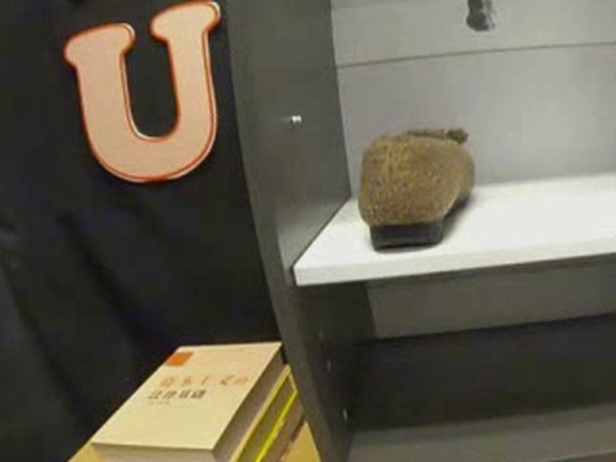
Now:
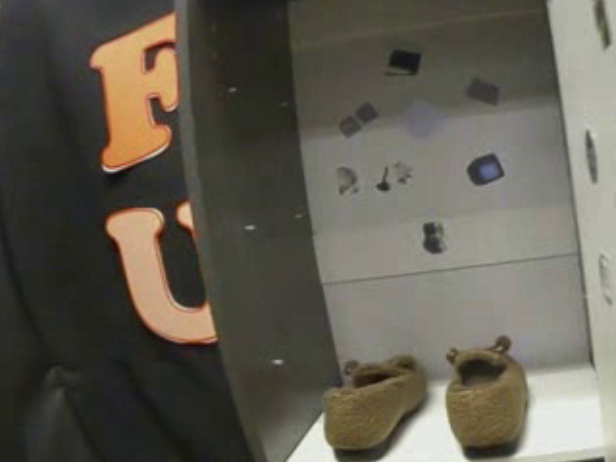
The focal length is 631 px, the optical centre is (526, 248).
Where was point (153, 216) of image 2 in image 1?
[122, 32]
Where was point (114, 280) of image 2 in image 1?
[67, 114]
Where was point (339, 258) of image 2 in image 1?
[362, 35]
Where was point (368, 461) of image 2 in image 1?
[420, 245]
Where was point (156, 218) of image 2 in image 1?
[126, 34]
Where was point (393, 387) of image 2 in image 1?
[451, 150]
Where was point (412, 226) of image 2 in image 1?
[455, 0]
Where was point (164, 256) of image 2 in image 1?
[130, 78]
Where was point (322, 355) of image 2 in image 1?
[332, 148]
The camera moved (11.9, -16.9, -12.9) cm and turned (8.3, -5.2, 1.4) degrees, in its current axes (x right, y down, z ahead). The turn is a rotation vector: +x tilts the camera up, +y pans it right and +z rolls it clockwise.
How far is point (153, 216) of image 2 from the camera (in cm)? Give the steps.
Same point in image 1: (122, 32)
Lens distortion: too large to triangulate
Estimated depth ≈ 95.2 cm
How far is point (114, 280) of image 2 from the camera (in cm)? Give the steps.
Same point in image 1: (67, 114)
Lens distortion: too large to triangulate
Estimated depth ≈ 96.7 cm
